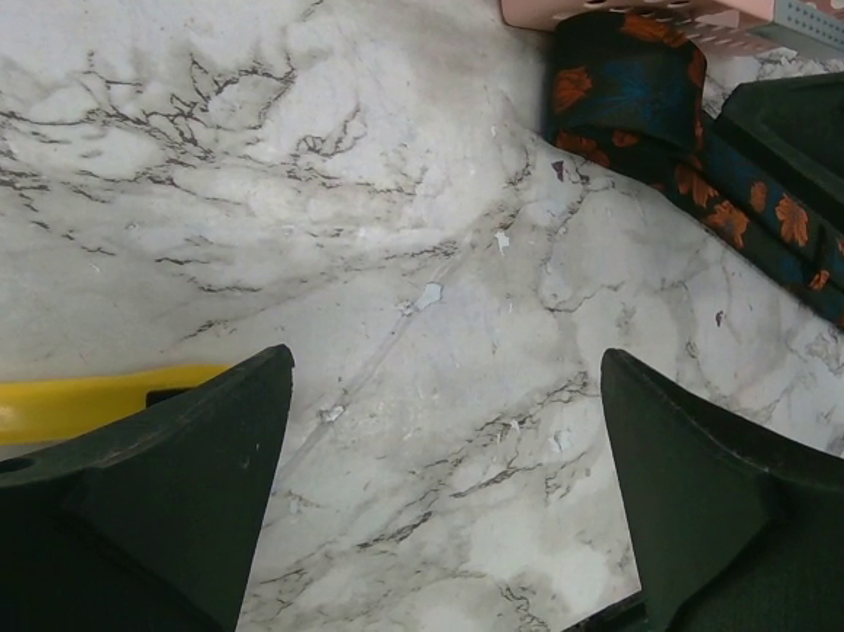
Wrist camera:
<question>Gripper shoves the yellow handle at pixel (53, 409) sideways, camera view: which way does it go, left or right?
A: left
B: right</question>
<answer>A</answer>
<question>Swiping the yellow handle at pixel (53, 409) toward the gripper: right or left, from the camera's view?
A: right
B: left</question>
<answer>A</answer>
